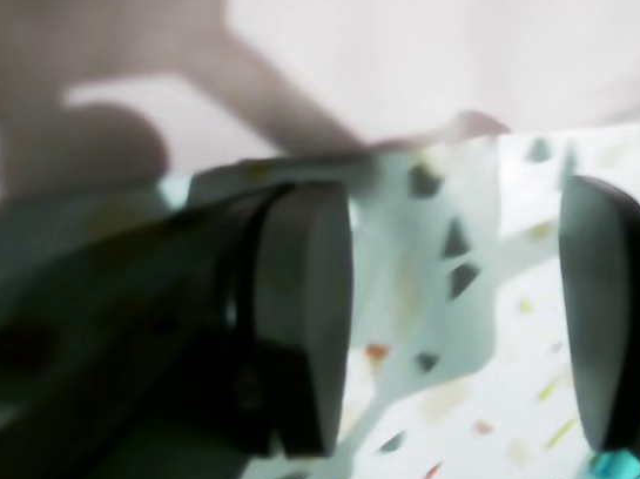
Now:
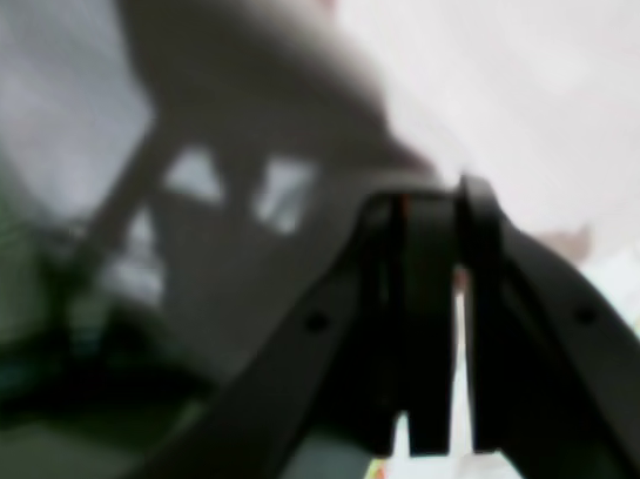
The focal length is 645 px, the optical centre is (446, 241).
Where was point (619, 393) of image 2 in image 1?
on the gripper
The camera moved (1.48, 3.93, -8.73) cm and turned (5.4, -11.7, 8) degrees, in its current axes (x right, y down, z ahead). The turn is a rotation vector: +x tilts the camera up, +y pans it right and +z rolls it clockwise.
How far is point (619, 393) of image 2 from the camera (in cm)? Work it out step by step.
In image 1: it moves with the camera, so can't triangulate
Depth ≈ 6.9 cm
